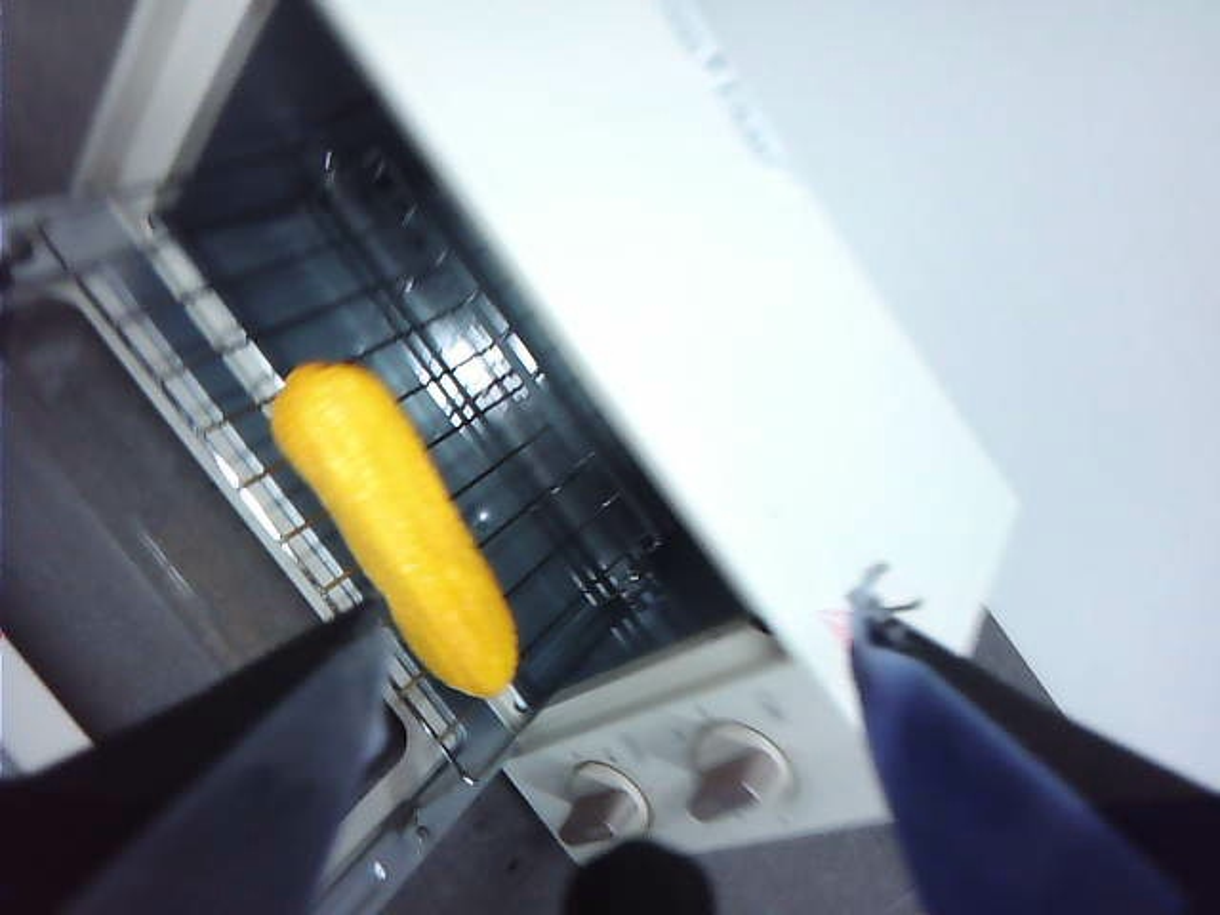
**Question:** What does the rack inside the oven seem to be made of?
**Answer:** Metal wire

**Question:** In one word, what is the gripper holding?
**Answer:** Nothing

**Question:** Tell me how wide the corn at [393, 527] is. Report lengths in cm. Digits only.
**Answer:** 3.9

**Question:** What is the depth value of the oven at [763, 304]? Report lengths in cm. Digits only.
**Answer:** 33.3

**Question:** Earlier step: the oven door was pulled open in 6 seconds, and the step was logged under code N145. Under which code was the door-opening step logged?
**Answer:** The door-opening step was logged under code N145.

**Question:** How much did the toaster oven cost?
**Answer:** The photo can't tell us what the toaster oven cost.

